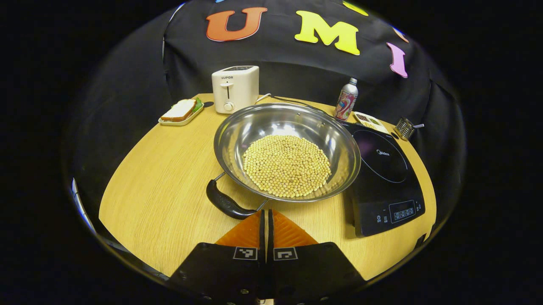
<question>Is the point at (270, 120) in excess of 67 centimeters from the lens?</question>
<answer>Nope.</answer>
<question>Along the viewing direction, how far away is the point at (268, 61) in cm?</question>
<answer>50.0 centimeters.</answer>
<question>Is the point at (267, 79) out past 32 centimeters from the camera?</question>
<answer>Yep.</answer>
<question>At what distance from the camera does the point at (314, 61) appear in cm?</question>
<answer>48.1 centimeters.</answer>
<question>Out of the point at (194, 121) and the point at (253, 104), which one is the farther away?</question>
<answer>The point at (253, 104).</answer>
<question>the depth at the point at (156, 136) in cm?</question>
<answer>29.8 centimeters.</answer>
